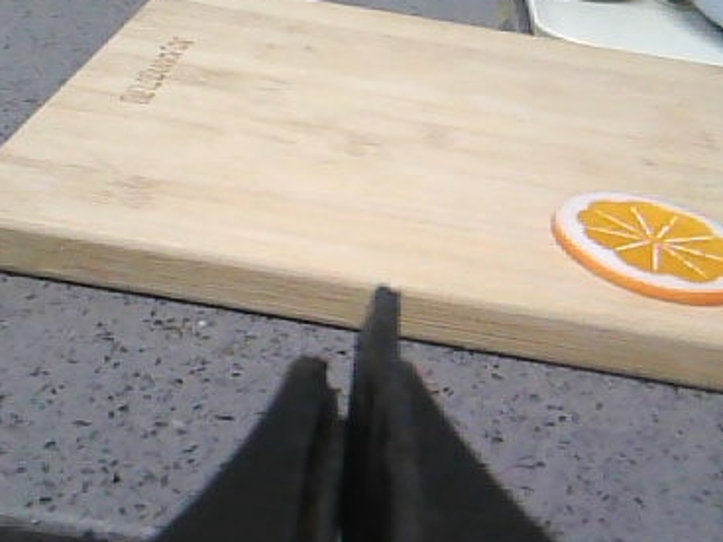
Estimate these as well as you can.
What's the z-distance of the spot at pixel x=205, y=107 from the camera? No need to be exact.
=> 329 mm
What is the true 3D distance from the spot at pixel x=0, y=116 to the spot at pixel x=680, y=348? No need to be exact.
=> 238 mm
I'd like the distance from the camera to the spot at pixel x=0, y=116. No need to be exact.
=> 337 mm
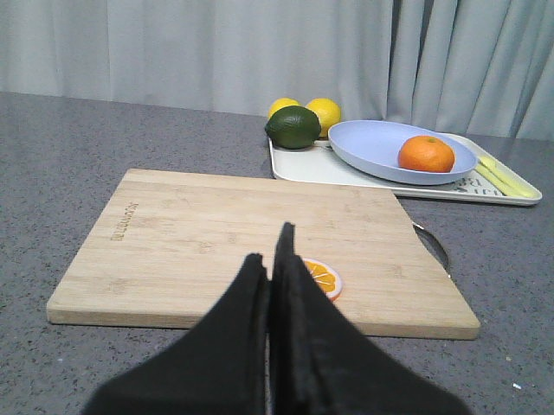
What's the z-distance of the spot at pixel x=527, y=82 from the camera? No need to be exact.
=> 854 mm
What is the true 3D distance from the spot at pixel x=134, y=363 to the spot at pixel x=527, y=82? No need to be exact.
=> 884 mm
I'd like the distance from the camera to the spot at pixel x=300, y=182. No need to be exact.
=> 535 mm
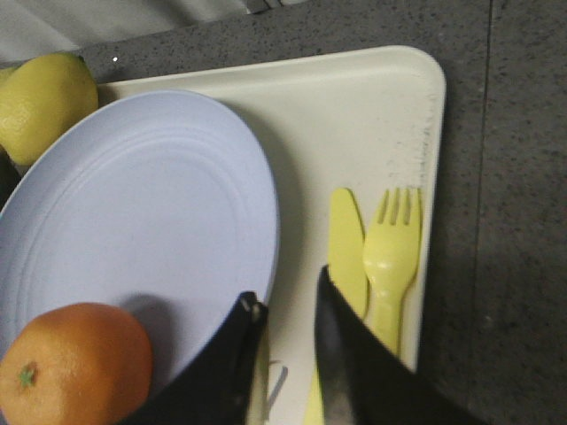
What's the z-distance of the spot at pixel x=561, y=394 from the camera? No need to be exact.
=> 168 mm
What is the true 3D distance from the spot at pixel x=547, y=201 to the spot at pixel x=44, y=80? No need to be exact.
=> 313 mm
I'd like the distance from the camera to the spot at pixel x=355, y=397. No need to be exact.
=> 67 mm
